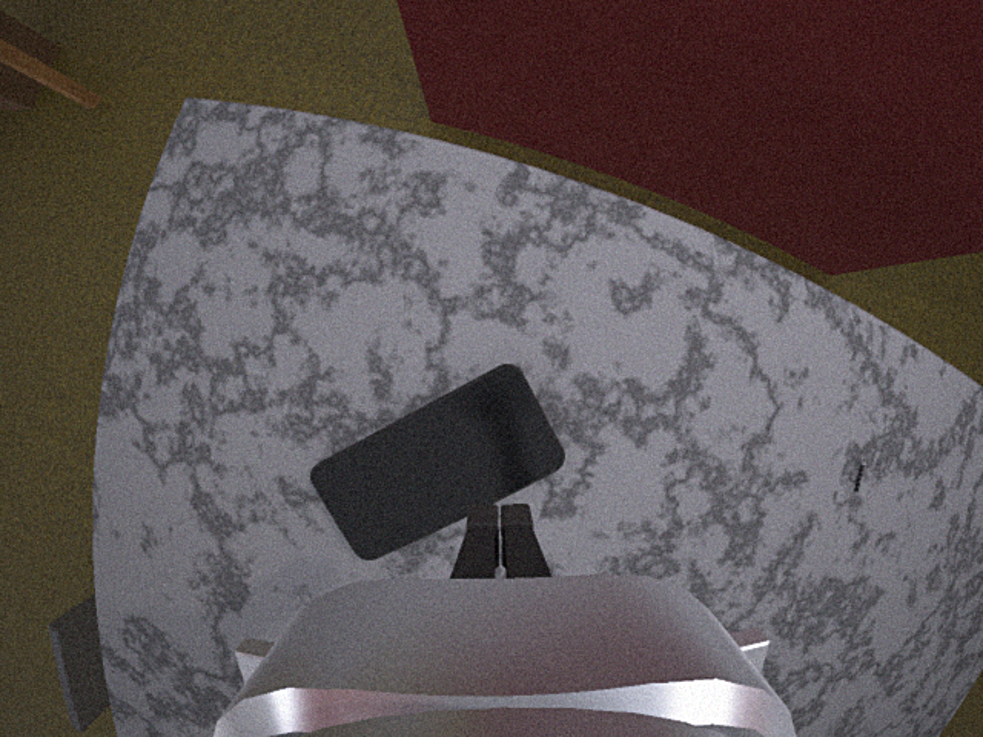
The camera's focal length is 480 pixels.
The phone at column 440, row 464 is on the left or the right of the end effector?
left
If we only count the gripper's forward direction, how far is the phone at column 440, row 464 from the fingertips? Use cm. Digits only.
11.8
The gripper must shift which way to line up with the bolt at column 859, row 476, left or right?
right
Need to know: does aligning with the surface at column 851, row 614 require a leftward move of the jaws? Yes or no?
no
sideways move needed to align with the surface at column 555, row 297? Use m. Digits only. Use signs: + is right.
0.033
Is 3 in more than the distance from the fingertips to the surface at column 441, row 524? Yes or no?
no
